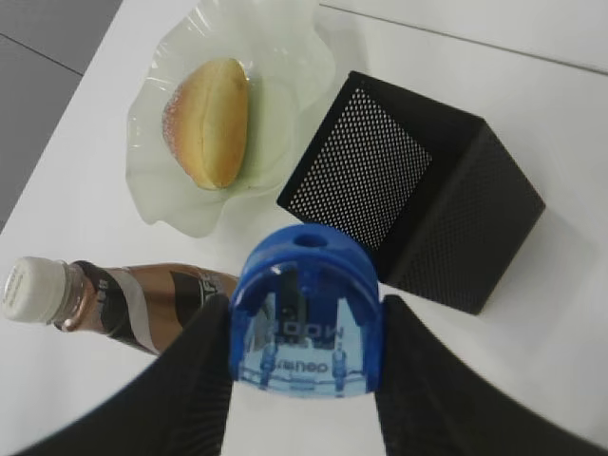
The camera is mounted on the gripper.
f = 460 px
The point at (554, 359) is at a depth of 0.229 m.
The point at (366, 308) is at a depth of 0.101 m.
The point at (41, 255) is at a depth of 0.600 m.
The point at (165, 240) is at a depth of 0.447 m.
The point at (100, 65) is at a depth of 0.638 m.
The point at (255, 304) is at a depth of 0.102 m.
